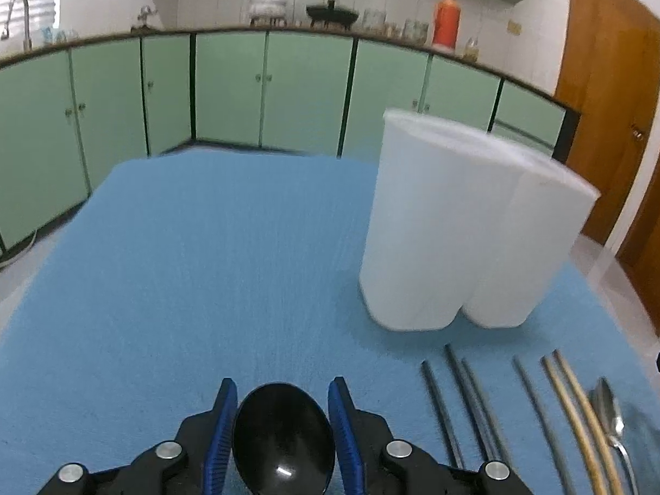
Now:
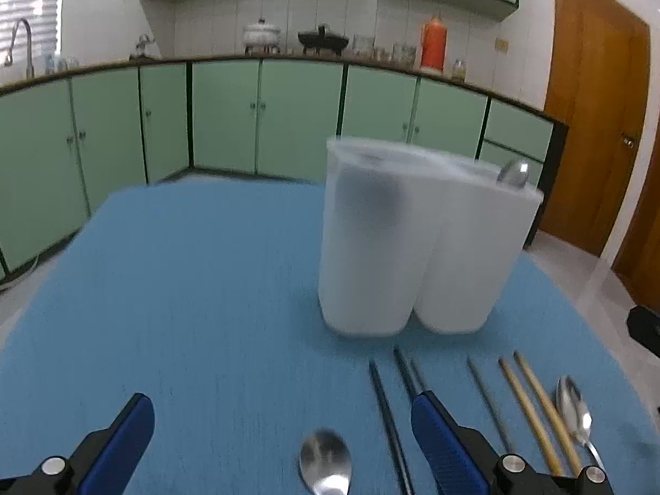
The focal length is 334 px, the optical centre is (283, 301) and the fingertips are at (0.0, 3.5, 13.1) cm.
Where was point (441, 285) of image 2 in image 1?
[495, 278]
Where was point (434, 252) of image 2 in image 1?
[494, 243]
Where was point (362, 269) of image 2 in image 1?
[423, 258]
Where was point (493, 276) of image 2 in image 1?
[544, 271]
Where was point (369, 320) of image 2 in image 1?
[420, 315]
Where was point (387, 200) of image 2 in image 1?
[459, 186]
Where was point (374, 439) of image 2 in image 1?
[432, 447]
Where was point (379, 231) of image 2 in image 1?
[446, 219]
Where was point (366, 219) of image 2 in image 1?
[433, 205]
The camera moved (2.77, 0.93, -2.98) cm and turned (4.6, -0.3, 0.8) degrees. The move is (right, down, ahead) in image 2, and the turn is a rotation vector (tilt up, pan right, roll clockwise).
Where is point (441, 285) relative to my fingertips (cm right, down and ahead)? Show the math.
Same point in image 1: (495, 278)
Lens distortion: too large to triangulate
Estimated depth: about 22.1 cm
Right of the camera: about 11.4 cm
Down from the camera: about -1.1 cm
From the fingertips = (right, down, depth) - fingertips = (11.4, -1.1, 22.1) - (0.0, 3.5, 13.1) = (11.4, -4.6, 9.0) cm
Is that point where the fingertips would close? no
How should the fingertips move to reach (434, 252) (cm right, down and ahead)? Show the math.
Same point in image 1: (494, 243)
Lens distortion: too large to triangulate
Estimated depth: about 20.9 cm
Right of the camera: about 10.3 cm
Down from the camera: about -3.3 cm
From the fingertips = (right, down, depth) - fingertips = (10.3, -3.3, 20.9) - (0.0, 3.5, 13.1) = (10.3, -6.8, 7.8) cm
Is that point where the fingertips would close? no
